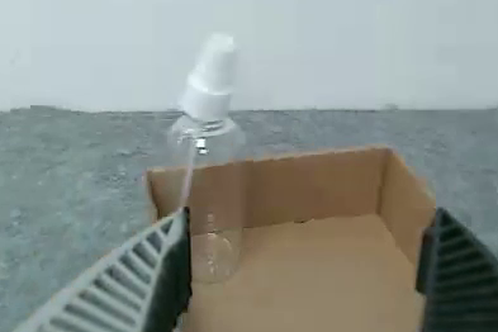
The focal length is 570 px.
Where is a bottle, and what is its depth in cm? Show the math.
Location: (204, 138)
Edge pixels: (171, 157), (238, 157)
Apparent size = 238 − 171 = 67 px
Actual size ≈ 3.6 cm
Depth = focal length × actual size ÷ apparent size = 570 × 3.6 ÷ 67 = 30.6 cm
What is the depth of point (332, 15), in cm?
47.9
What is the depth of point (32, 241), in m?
0.353
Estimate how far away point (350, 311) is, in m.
0.317
